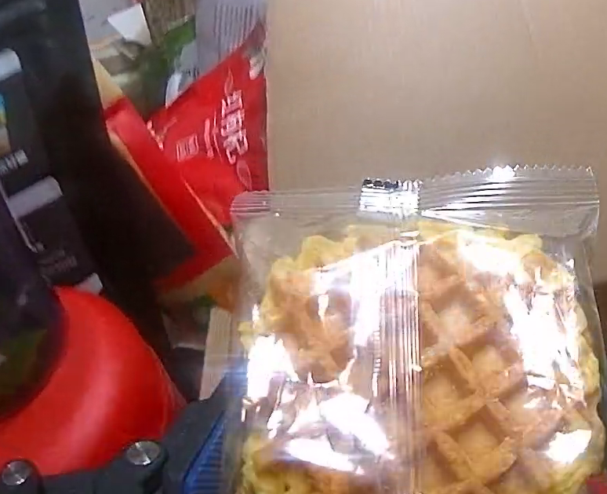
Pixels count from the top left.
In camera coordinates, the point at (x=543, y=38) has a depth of 21.8 centimeters.
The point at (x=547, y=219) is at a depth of 11.0 centimeters.
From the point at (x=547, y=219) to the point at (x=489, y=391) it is 5.0 centimeters.
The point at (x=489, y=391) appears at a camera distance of 8.7 centimeters.
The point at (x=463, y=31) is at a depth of 22.4 centimeters.
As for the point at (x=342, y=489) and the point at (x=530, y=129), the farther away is the point at (x=530, y=129).
